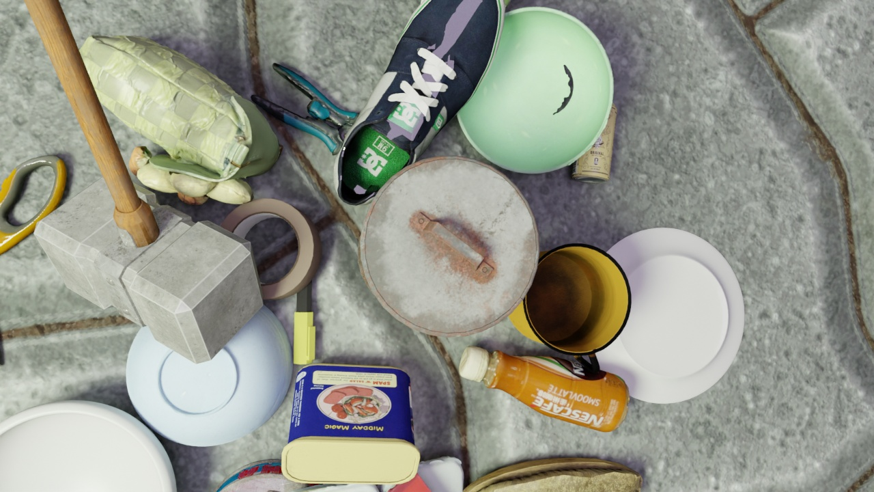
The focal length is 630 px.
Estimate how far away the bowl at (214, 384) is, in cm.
56.6
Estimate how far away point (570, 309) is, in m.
0.56
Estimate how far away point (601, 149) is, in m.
0.63
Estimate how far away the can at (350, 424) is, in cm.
57.0
